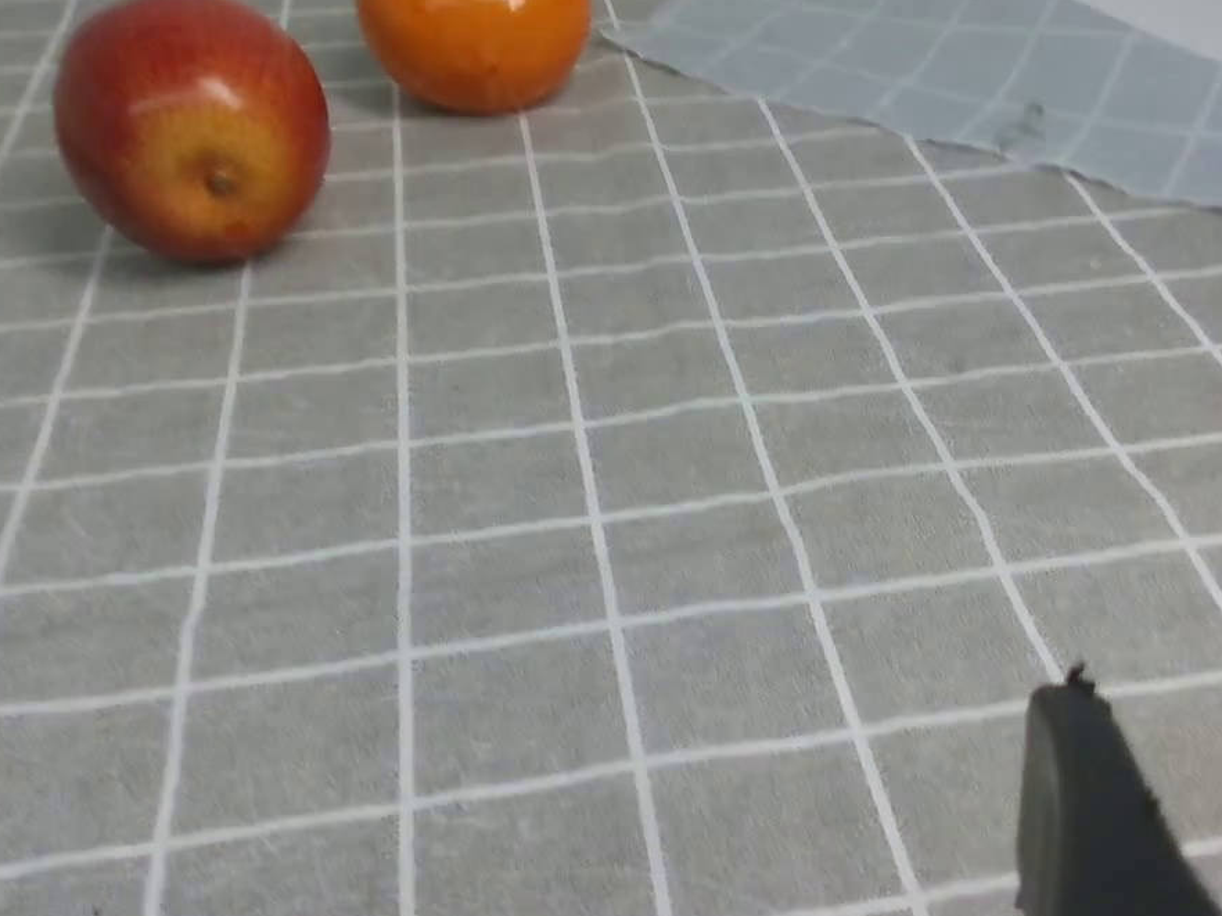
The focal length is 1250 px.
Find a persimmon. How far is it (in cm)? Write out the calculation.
Position in the image: (473, 14)
Edge pixels: (362, 32), (589, 32)
Size in the image = 589 - 362 = 227 px
True size ≈ 8.4 cm
Depth = focal length × true size / size in the image = 1250 × 8.4 / 227 = 46.3 cm
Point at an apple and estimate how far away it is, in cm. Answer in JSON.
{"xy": [189, 104], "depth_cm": 36.4}
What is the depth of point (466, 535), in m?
0.317
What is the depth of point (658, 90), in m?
0.514
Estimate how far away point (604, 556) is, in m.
0.312
